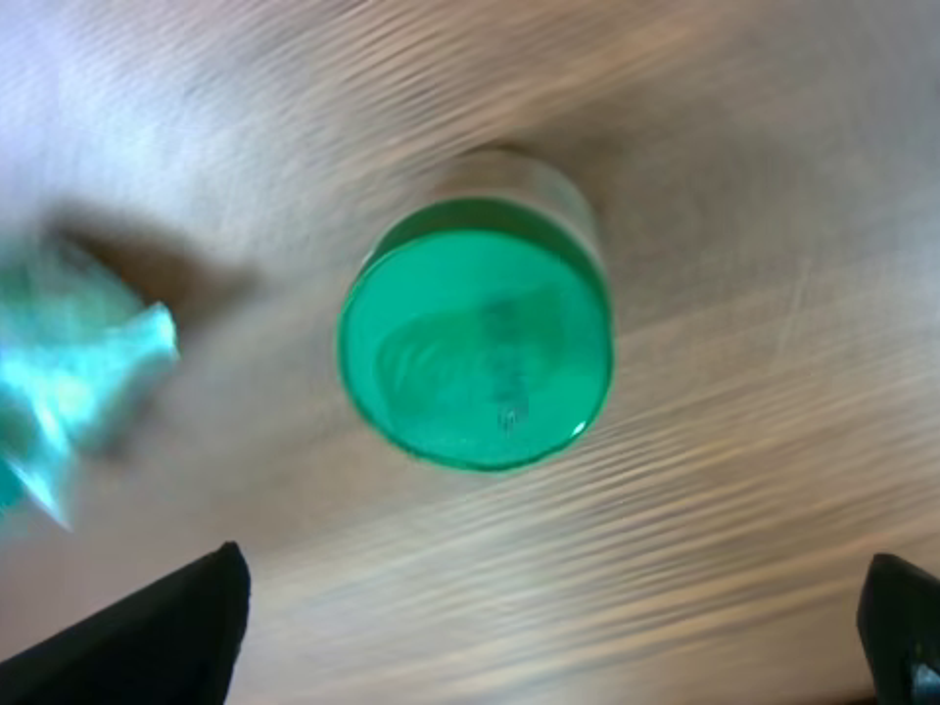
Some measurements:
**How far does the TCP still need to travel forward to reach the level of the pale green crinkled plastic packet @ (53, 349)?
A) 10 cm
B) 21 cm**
A

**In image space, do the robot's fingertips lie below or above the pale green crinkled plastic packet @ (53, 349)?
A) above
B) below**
B

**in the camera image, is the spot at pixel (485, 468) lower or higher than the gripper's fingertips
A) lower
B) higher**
B

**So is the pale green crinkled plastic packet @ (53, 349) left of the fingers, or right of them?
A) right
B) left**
B

